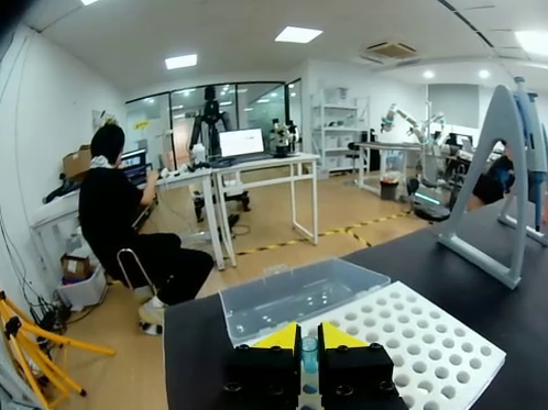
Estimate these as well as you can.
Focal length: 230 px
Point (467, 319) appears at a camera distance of 0.16 meters.
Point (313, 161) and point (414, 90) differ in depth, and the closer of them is point (313, 161).
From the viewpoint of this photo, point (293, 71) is 4.96 meters away.
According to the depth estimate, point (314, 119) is 4.60 meters from the camera.
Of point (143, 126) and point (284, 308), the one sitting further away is point (143, 126).
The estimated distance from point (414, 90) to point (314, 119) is 3.14 meters.
